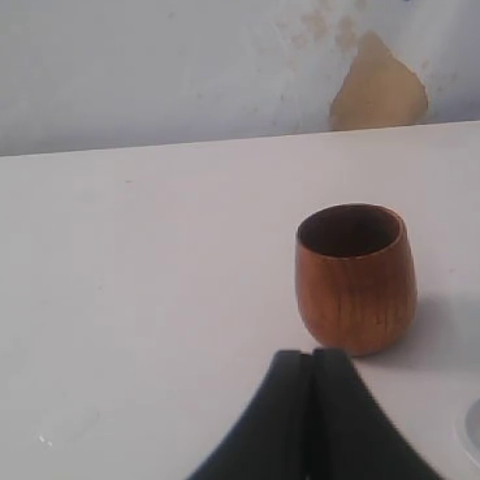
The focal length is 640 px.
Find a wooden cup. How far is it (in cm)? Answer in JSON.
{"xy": [355, 266], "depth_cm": 35.7}
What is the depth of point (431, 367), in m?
0.38
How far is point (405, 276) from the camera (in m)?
0.37
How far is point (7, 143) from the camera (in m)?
0.79
